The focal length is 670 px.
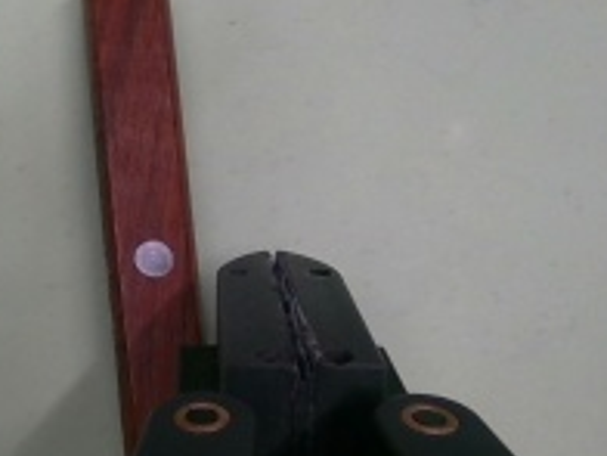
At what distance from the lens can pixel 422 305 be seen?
5.04 inches

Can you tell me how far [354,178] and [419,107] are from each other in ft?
0.078

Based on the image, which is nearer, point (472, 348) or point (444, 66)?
point (472, 348)

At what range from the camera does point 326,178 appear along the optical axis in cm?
13.4

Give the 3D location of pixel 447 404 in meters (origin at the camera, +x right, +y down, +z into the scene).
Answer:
(0.015, 0.019, 0.075)

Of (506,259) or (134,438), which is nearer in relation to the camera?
(134,438)

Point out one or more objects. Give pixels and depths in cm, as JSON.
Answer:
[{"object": "handle", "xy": [137, 156], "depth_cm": 11.5}]

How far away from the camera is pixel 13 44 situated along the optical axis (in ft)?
0.419

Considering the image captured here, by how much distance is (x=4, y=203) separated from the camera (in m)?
0.115

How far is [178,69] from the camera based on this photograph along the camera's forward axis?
135 mm

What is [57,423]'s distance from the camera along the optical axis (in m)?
0.102

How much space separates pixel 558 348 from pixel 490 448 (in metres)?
0.070

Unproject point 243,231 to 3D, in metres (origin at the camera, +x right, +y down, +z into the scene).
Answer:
(-0.012, 0.001, 0.125)

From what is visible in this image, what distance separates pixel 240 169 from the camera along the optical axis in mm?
130

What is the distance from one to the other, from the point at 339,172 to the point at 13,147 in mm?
62

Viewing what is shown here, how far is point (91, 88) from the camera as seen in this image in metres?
0.127

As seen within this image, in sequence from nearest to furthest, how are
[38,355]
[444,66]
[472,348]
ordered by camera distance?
[38,355] < [472,348] < [444,66]
